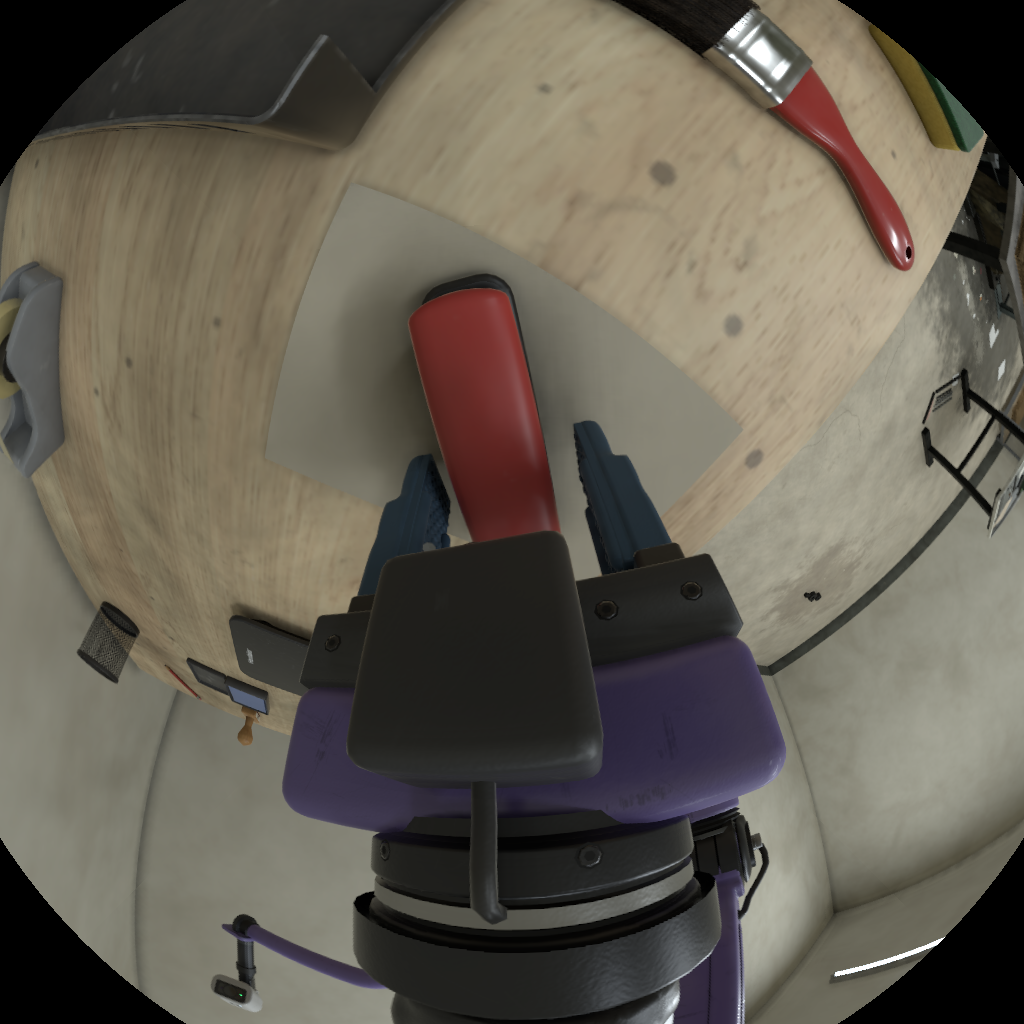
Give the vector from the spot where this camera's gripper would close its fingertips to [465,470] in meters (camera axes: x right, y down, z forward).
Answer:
(-0.014, 0.007, -0.035)

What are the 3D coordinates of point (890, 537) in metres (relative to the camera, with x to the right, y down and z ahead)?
(2.923, 0.197, 1.733)

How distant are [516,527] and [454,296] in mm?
83

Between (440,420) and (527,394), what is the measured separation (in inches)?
1.15

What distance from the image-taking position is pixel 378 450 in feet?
0.57

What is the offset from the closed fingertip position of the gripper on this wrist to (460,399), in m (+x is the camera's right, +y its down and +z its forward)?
(-0.014, -0.015, -0.047)

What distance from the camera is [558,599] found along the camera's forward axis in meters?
0.05

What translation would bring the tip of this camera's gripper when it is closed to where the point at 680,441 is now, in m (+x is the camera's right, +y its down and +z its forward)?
(0.092, -0.017, 0.022)

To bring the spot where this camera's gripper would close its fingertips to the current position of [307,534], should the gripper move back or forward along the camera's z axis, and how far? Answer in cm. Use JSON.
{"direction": "forward", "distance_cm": 5.6}

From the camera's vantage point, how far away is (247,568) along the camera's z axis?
235 mm

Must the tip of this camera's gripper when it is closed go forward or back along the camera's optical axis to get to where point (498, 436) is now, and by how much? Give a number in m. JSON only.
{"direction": "back", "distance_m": 0.041}

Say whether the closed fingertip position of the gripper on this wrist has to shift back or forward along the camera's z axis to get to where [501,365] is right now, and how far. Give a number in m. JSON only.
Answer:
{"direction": "back", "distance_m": 0.052}

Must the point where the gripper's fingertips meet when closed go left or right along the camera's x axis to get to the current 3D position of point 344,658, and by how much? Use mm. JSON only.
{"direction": "left", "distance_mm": 35}

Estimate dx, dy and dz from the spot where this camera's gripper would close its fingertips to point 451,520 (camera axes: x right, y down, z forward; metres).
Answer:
(-0.033, 0.025, 0.051)

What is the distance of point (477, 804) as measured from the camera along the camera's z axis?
3.5 centimetres

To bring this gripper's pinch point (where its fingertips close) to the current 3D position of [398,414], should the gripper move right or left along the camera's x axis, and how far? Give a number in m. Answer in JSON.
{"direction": "left", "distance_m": 0.052}

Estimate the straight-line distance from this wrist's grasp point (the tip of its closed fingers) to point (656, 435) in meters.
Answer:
0.08

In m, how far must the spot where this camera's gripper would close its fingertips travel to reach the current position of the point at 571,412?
0.04

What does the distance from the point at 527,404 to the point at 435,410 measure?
3.0cm

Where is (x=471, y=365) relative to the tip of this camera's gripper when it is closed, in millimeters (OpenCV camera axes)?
(-11, -24, -52)
